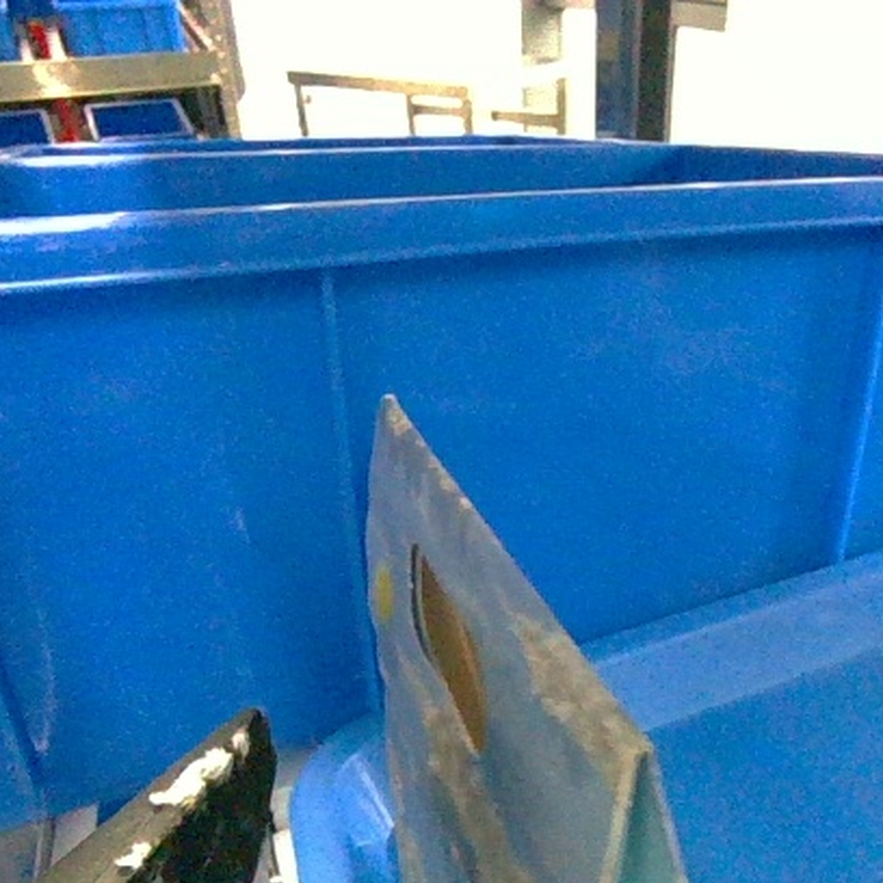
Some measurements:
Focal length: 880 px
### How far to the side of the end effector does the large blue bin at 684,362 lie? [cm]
right 3.4 centimeters

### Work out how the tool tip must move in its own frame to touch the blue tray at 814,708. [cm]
right 8.7 centimeters; down 15.5 centimeters; forward 17.9 centimeters

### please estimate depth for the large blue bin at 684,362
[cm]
around 30.0 centimeters

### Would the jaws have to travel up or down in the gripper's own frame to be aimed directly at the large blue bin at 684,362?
down

